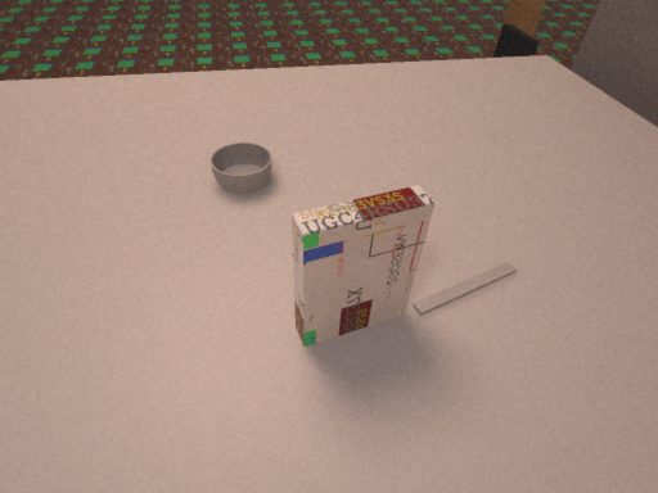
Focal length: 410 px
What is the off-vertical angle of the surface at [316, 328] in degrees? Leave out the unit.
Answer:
0
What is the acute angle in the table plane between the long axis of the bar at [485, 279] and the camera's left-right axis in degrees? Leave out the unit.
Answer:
28
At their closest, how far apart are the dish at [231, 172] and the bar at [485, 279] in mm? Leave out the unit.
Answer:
179
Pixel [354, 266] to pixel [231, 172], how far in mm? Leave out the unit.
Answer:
220
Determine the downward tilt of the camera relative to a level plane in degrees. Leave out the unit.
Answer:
45
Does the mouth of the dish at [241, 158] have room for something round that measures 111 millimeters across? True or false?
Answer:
false
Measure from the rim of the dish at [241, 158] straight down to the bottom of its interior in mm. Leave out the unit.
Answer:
21
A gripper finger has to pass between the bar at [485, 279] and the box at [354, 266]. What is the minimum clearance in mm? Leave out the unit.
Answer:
10
